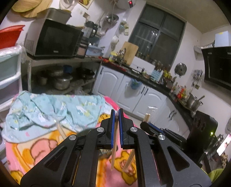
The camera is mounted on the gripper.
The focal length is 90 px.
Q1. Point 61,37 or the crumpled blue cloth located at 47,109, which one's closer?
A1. The crumpled blue cloth located at 47,109, I think.

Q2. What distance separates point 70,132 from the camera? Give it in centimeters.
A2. That's 35.2 cm.

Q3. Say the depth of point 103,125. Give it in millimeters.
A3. Looks like 88 mm.

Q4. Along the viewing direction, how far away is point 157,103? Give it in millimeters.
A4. Point 157,103 sits about 1406 mm away.

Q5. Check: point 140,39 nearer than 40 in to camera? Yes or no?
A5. No

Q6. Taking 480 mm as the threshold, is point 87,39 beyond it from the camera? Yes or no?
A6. Yes

